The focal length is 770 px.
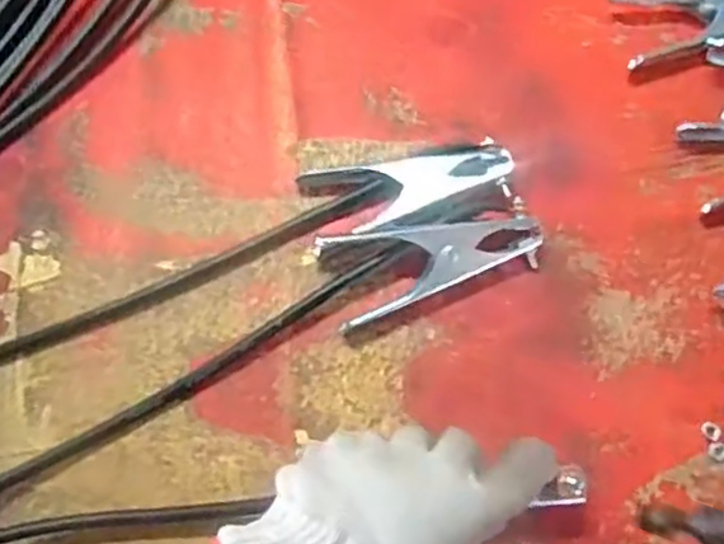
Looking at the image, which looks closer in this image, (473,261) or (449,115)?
(473,261)

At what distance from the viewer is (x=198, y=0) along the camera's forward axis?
577mm

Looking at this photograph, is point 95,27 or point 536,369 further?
point 95,27

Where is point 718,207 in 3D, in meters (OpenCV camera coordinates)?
(0.226, -0.041, 0.491)

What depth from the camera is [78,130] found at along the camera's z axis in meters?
0.55

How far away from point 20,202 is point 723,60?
49.2 cm

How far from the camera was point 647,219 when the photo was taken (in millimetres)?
499

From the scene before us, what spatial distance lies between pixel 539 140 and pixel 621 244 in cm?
8.9

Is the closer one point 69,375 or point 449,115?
point 69,375

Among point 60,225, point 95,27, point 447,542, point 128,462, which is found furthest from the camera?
point 95,27

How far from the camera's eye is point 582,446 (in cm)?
45.1

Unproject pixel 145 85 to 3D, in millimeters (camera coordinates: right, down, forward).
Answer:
(-155, -133, 554)

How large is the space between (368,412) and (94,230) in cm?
21.9

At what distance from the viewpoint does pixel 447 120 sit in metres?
0.53

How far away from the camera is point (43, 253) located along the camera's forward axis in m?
0.51

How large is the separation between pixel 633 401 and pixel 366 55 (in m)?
0.30

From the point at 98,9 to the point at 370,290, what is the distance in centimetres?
30.2

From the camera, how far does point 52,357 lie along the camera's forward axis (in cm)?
48.5

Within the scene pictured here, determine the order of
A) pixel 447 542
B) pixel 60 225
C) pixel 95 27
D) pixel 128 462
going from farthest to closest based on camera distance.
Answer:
pixel 95 27 > pixel 60 225 > pixel 128 462 > pixel 447 542

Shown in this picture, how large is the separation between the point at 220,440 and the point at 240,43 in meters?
0.29

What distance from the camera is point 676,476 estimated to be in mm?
448

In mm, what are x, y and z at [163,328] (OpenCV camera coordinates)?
(-125, 36, 486)

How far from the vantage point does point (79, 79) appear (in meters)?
0.56
